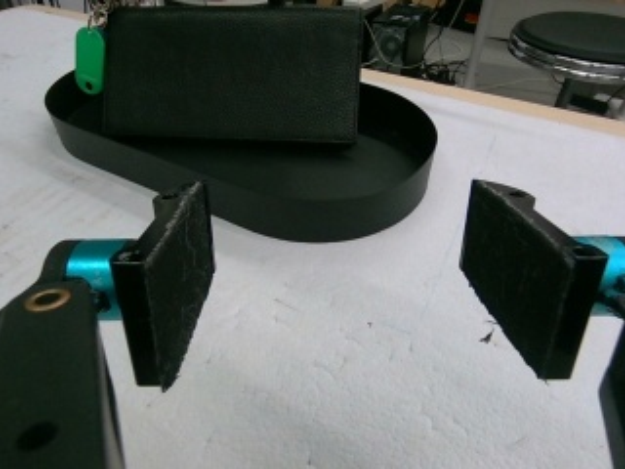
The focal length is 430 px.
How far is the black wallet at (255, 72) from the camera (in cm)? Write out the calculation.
Real size ~ 18.1 cm
Opposite edges: (106, 68), (358, 75)
Size in the image = sqrt((358 - 106)**2 + (75 - 68)**2) = 252 px
Distance from the camera = focal length * real size / size in the image = 430 * 18.1 / 252 = 30.9 cm
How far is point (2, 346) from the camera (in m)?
0.060
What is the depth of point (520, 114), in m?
0.350
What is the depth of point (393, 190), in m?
0.224
